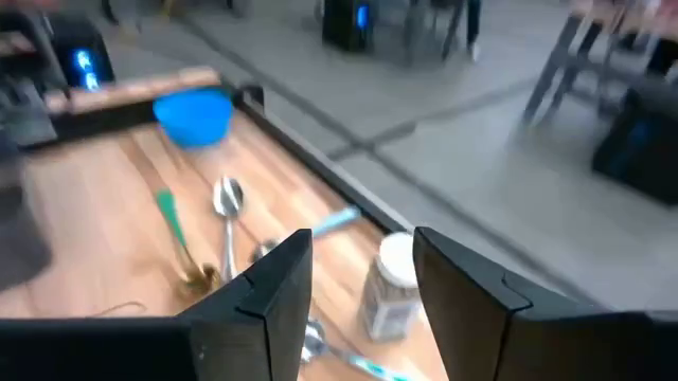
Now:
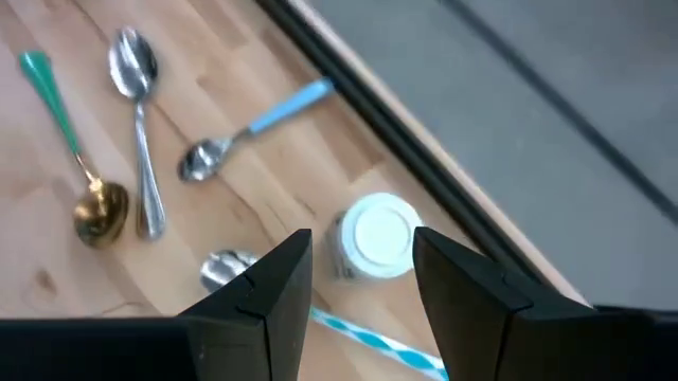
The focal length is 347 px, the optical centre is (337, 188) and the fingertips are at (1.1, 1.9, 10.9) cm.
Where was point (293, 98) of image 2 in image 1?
[331, 219]
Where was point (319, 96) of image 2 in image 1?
[349, 218]
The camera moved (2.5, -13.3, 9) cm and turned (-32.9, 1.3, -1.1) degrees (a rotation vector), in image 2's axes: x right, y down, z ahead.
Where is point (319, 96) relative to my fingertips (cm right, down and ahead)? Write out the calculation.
Same point in image 1: (349, 218)
Lens distortion: small
Corrected for the turn = (349, 218) rotated by (32.9, -1.3, 1.1) degrees = (343, 4)
Parallax in y = 4 - 96 = -92 px
Pixels from centre = 4 - 188 = -184 px
Depth = (focal length × move down - pixels from centre × move ahead) / parallax = (347 × (-13.3) - (-184) × 9) / (-92) = (-4615.1 - (-1656)) / (-92) = -2959.1 / (-92) = 32.2 cm
Right of the camera = (x - centre x) × depth / focal length = (319 - 337) × 32.2 / 347 = -1.7 cm
Down from the camera = (y - centre y) × depth / focal length = (96 - 188) × 32.2 / 347 = -8.5 cm
Offset = (right, down, depth) - fingertips = (-1.7, -8.5, 32.2) - (1.1, 1.9, 10.9) = (-2.8, -10.4, 21.3) cm
Between the fingers? no
